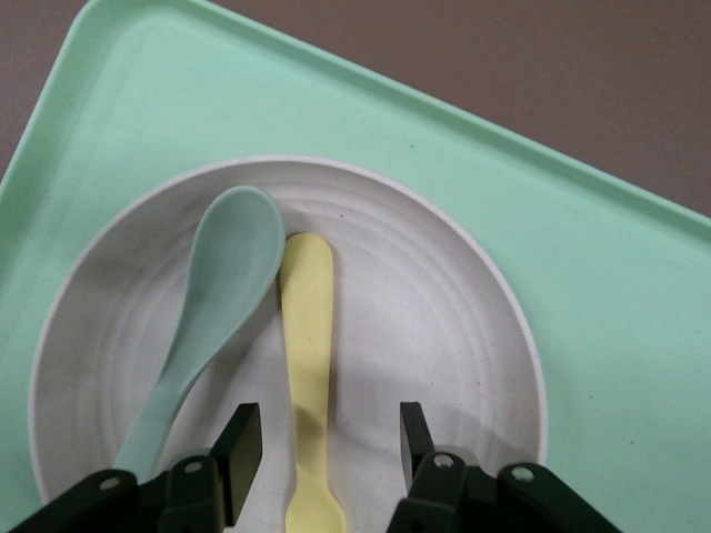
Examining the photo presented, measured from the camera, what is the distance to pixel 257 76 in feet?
0.628

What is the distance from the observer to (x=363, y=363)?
18.3 cm

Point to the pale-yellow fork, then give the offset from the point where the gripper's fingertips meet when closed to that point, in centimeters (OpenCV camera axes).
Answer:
(308,334), offset (-1.0, -3.3, 1.2)

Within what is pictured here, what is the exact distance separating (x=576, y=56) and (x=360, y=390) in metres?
0.170

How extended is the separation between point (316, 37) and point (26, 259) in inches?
6.50

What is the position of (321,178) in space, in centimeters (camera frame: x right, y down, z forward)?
(-1.4, -3.5, 16.7)

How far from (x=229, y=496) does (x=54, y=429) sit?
9.4 cm

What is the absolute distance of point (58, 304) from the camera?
163mm

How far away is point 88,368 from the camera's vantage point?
17.5 cm

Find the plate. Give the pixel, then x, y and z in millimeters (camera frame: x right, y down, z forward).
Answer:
[444,322], at (36, 23, 180)

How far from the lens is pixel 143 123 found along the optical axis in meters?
0.194

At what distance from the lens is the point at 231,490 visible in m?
0.123

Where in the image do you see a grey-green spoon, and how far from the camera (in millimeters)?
(217, 301), 172 millimeters

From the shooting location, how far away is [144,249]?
0.574 feet

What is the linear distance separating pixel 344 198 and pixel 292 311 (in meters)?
0.051

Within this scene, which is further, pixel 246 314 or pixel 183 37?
pixel 183 37

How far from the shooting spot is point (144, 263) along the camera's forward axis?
0.177 m

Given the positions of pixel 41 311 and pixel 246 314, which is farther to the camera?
pixel 41 311

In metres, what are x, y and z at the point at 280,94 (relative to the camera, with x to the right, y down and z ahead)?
(-0.035, -0.077, 0.190)
